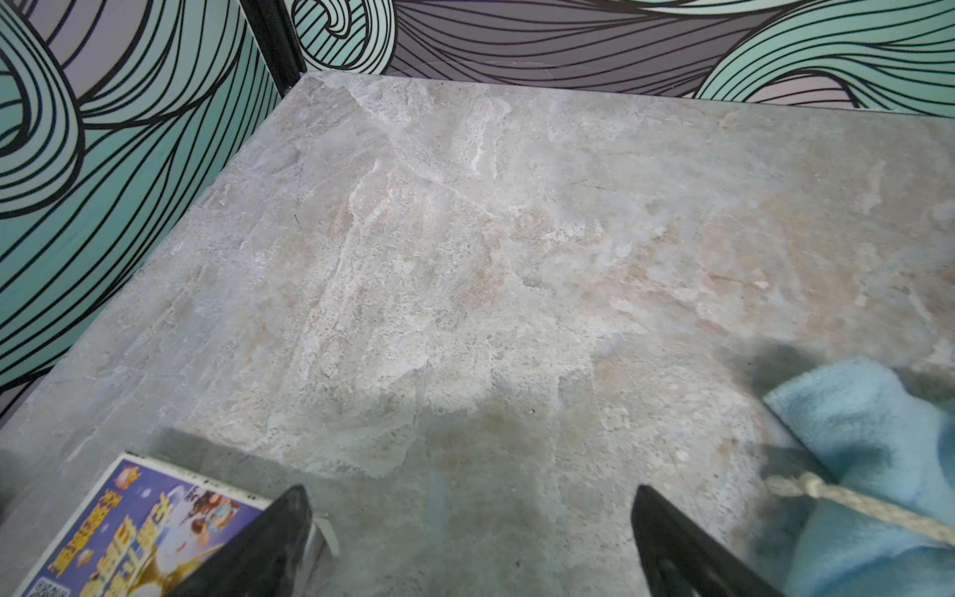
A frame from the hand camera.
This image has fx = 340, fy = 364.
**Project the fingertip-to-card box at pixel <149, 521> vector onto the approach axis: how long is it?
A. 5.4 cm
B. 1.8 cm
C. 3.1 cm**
B. 1.8 cm

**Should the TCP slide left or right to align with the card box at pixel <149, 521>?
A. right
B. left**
B. left

